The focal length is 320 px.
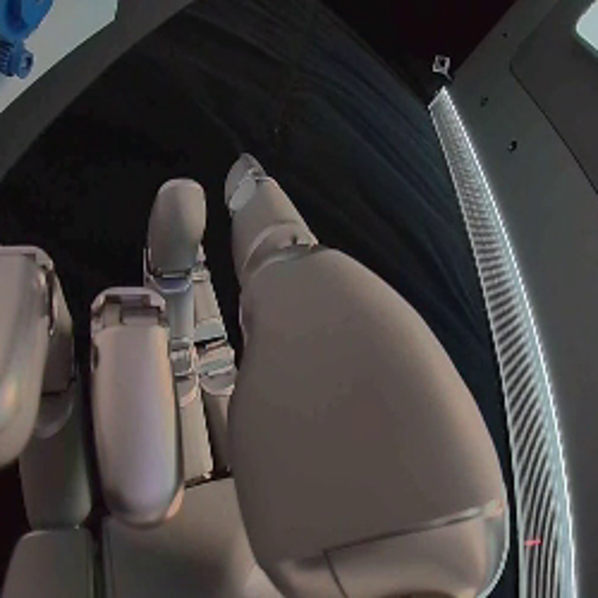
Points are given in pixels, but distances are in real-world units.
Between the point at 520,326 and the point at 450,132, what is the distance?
157.1 cm

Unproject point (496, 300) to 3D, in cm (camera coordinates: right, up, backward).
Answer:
(125.8, -1.3, -184.2)

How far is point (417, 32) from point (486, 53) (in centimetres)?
65.6

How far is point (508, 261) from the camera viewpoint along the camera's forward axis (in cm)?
183.5

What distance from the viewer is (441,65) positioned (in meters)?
2.593

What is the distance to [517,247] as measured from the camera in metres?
1.803

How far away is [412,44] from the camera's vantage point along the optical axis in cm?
247.2

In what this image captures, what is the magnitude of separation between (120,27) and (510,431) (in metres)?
2.053

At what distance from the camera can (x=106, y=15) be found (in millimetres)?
233

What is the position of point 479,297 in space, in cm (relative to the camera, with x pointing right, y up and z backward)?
(115.7, 0.0, -188.7)

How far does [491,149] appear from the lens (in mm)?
2132

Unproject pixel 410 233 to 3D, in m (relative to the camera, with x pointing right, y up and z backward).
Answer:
(0.549, 0.255, -1.521)

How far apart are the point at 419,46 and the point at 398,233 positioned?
6.616 ft

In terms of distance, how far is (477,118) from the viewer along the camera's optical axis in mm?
2309

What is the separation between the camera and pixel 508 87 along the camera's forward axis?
2.057 m

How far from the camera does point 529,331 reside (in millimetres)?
1609

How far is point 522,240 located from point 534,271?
0.657 ft
